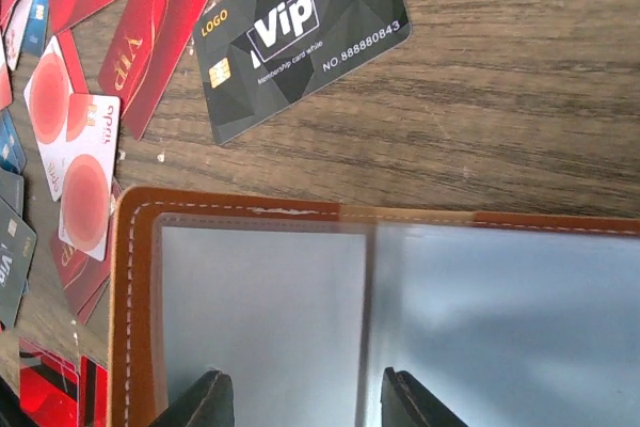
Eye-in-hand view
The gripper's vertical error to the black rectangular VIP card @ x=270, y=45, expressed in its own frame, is 7.4 cm up.
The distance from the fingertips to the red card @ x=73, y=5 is 25.3 cm.
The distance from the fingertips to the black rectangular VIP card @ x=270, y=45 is 12.0 cm.
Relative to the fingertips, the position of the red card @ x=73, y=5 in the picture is higher.
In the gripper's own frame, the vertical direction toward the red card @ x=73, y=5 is up.
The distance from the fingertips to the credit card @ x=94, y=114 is 19.8 cm.
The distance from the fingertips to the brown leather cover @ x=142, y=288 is 4.4 cm.
